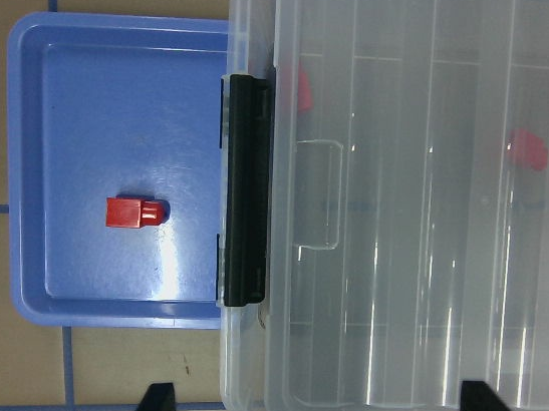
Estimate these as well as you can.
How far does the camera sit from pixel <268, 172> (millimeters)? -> Looks like 365 mm.
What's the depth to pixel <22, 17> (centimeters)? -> Close to 49.2 cm.
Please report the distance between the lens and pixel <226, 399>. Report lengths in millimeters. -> It's about 368 mm away.
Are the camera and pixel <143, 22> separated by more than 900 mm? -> No
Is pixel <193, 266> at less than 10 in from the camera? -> No
